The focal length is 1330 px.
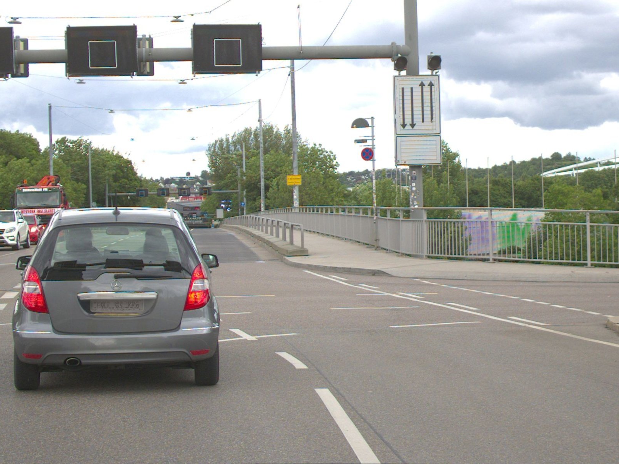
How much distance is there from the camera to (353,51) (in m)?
35.4

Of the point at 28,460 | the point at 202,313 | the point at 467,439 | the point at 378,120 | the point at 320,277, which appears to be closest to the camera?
the point at 28,460

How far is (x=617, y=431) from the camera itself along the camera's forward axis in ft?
30.0

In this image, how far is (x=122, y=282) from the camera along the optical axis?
10603mm

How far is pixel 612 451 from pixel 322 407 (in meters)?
2.66

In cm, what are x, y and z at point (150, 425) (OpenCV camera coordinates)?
(-117, 141, 972)

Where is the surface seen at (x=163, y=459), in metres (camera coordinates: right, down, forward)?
(-0.92, 1.41, 8.30)

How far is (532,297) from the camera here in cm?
2317

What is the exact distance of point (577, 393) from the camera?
1105cm

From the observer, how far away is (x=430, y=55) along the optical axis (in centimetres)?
3551

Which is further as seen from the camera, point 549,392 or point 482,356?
point 482,356

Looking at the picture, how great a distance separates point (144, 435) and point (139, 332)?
1.48 metres

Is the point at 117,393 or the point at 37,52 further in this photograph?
the point at 37,52

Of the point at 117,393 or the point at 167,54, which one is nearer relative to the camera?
the point at 117,393

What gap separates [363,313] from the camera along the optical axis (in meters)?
19.8

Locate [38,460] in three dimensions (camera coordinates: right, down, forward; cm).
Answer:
(-170, 142, 833)

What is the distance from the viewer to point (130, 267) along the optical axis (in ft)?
35.0

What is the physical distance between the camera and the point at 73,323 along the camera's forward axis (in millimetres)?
10545

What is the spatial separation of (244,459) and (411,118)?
90.6 feet

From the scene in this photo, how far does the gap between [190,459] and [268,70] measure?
2774cm

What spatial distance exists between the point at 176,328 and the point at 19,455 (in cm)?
241

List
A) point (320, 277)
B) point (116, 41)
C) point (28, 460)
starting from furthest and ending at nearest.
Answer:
point (116, 41)
point (320, 277)
point (28, 460)

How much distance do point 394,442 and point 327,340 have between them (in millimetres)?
6930
